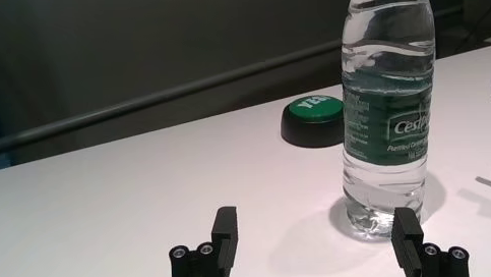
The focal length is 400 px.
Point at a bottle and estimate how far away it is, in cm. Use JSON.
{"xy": [389, 40], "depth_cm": 25.2}
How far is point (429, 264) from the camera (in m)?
0.137
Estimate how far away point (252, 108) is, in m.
0.575
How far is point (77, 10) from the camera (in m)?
0.817
